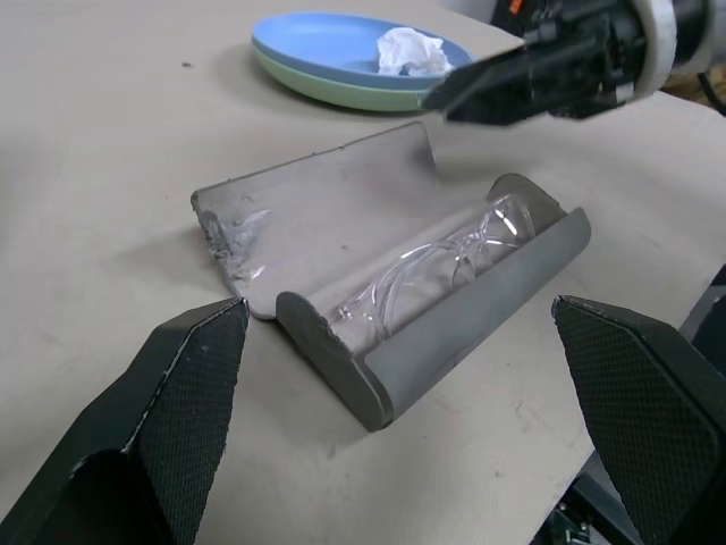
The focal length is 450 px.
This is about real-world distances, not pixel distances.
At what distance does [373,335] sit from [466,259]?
2.67 inches

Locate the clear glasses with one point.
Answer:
(441, 267)

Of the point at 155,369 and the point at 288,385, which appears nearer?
the point at 155,369

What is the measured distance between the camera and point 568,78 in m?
0.227

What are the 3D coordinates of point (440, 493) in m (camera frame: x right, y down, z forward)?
(0.023, 0.069, 0.138)

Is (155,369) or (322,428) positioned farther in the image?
(322,428)

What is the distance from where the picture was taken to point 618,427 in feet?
0.254

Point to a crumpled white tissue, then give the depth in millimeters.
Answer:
[411,51], 366 millimeters

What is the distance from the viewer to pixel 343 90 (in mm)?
320

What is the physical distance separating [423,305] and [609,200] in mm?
193

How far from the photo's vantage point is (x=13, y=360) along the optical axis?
0.148m

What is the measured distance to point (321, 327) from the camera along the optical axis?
0.144m

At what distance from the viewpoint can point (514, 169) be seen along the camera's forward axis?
314mm

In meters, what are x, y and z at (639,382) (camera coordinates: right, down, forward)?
(0.044, 0.018, 0.072)

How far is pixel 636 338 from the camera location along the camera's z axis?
0.073m

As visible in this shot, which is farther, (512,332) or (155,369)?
(512,332)

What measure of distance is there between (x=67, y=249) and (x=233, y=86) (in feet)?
0.670

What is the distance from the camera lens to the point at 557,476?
149 mm
